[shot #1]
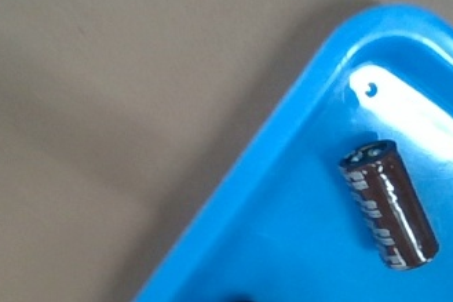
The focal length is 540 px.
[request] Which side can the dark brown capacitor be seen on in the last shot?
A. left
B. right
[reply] B
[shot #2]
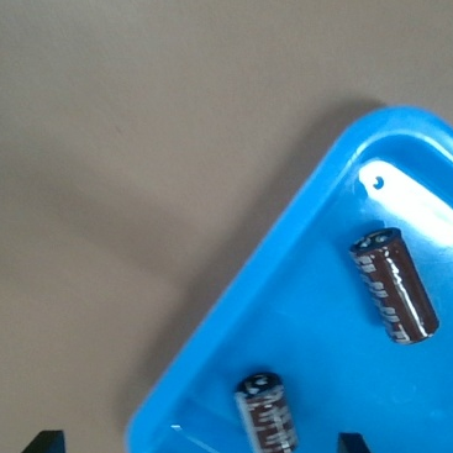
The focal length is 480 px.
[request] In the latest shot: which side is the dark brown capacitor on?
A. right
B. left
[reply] A
